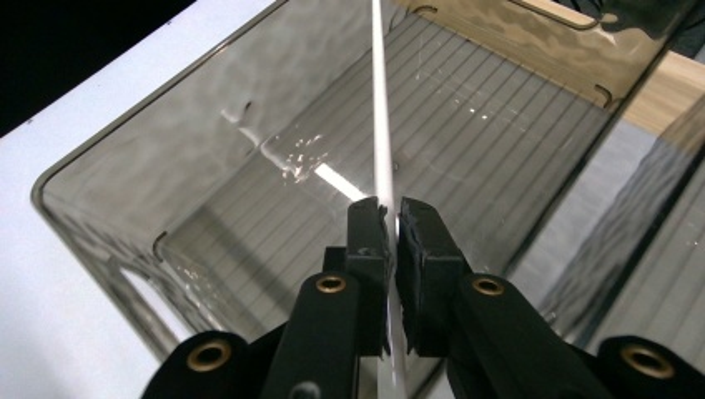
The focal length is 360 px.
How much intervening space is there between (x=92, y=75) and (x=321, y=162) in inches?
8.36

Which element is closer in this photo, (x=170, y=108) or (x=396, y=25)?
(x=170, y=108)

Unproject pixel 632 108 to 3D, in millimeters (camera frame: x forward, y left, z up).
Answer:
(211, -165, 53)

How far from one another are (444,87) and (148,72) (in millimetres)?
221

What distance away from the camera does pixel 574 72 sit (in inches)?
8.89

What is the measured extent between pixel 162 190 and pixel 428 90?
0.170m

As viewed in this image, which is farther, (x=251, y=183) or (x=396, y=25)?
(x=396, y=25)

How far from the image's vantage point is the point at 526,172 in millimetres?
205

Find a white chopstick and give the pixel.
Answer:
(379, 100)

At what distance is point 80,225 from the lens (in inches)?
5.74

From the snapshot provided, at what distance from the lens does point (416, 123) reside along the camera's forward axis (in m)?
0.226

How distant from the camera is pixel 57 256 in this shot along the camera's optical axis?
21.3 centimetres

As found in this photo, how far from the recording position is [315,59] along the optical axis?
22.1 cm

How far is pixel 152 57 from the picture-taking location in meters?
0.281

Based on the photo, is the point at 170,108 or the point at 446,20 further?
the point at 446,20

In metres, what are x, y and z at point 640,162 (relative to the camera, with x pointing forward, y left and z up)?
(0.202, -0.163, 0.021)

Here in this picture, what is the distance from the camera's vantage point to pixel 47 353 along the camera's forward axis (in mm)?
189

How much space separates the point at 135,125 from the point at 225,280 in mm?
90
